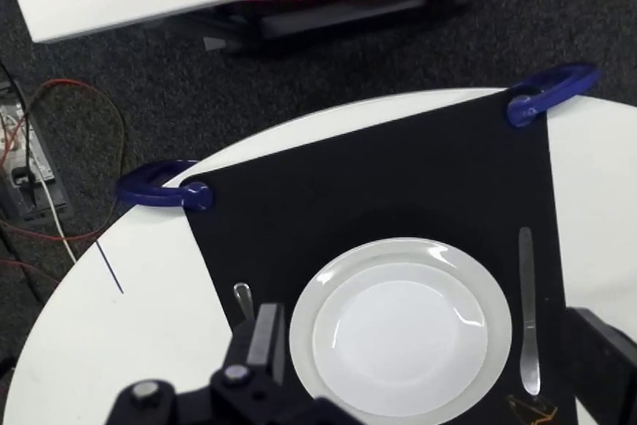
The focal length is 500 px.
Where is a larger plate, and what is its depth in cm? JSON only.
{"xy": [301, 338], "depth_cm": 54.9}
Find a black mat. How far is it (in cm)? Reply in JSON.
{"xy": [370, 181], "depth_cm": 50.5}
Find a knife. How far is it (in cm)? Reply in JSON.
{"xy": [528, 313], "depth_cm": 55.5}
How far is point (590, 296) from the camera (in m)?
0.548
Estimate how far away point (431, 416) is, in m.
0.583
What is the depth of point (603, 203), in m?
0.509
